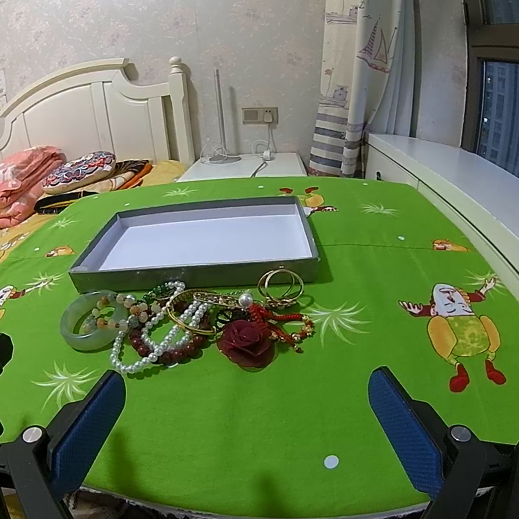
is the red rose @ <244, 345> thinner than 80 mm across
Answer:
yes
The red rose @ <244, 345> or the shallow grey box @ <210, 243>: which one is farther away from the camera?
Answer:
I'd go with the shallow grey box.
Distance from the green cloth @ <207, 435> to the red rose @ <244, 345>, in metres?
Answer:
About 0.077 m, straight-line.
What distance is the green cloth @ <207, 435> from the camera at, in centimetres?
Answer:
It's about 19.3 cm away.
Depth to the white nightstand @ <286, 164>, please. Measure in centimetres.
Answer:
Roughly 118.3 cm.
